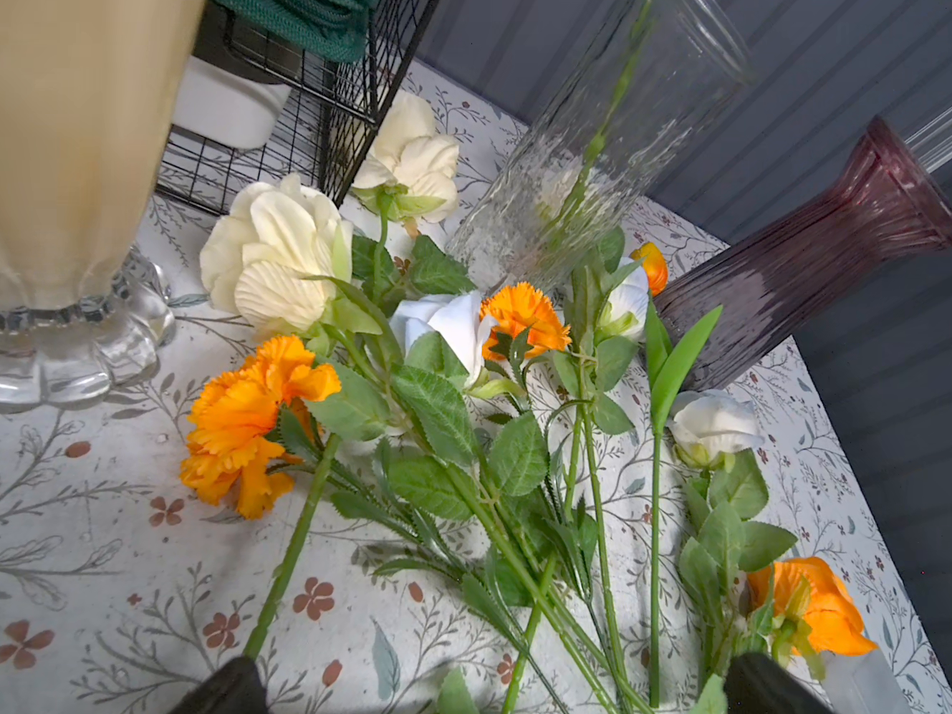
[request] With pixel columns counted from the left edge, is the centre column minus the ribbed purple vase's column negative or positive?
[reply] Negative.
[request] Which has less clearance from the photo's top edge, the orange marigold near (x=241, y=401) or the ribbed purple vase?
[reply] The ribbed purple vase.
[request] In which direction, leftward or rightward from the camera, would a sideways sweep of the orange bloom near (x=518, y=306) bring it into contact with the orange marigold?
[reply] Leftward.
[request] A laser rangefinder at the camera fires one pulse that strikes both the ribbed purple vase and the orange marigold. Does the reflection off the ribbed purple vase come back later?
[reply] Yes.
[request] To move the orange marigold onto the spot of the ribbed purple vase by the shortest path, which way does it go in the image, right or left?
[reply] Right.
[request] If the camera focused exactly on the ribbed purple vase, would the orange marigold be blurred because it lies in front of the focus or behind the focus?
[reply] In front of the focus.
